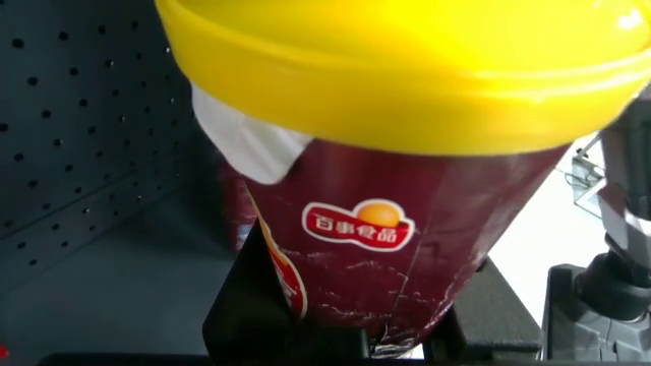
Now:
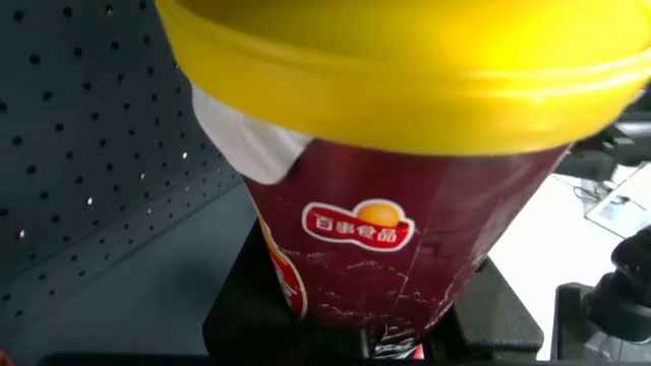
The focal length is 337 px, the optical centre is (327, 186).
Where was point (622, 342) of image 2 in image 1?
[611, 321]
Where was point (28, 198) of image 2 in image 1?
[2, 160]
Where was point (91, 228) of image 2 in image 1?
[73, 196]
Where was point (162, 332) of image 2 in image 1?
[150, 305]
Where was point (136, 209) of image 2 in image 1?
[123, 179]
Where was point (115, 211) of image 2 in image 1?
[100, 180]
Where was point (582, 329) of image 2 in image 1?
[573, 309]
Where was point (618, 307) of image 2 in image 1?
[610, 287]
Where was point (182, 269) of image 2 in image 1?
[172, 242]
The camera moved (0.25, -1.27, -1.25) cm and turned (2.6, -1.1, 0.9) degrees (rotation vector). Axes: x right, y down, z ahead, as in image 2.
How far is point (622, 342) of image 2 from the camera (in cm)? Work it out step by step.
In image 1: (611, 321)
Lens distortion: small
Without the rotation = (611, 321) rotated by (-2.6, 1.1, -0.9) degrees = (630, 337)
Shift in x = 630 - 622 = 8 px, too small to triangulate
Estimated depth ≈ 50.7 cm
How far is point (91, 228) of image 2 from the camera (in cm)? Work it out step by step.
In image 1: (73, 196)
Lens distortion: small
Without the rotation = (73, 196) rotated by (-2.6, 1.1, -0.9) degrees = (83, 215)
Shift in y = 215 - 228 = -13 px
Pixels from centre = 215 - 186 = 29 px
Depth = (focal length · move down - pixels from centre · move ahead) / shift = (337 · (-1.27) - 29 · (-1.25)) / (-13) = (-427.99 - (-36.25)) / (-13) = -391.74 / (-13) = 30.1 cm
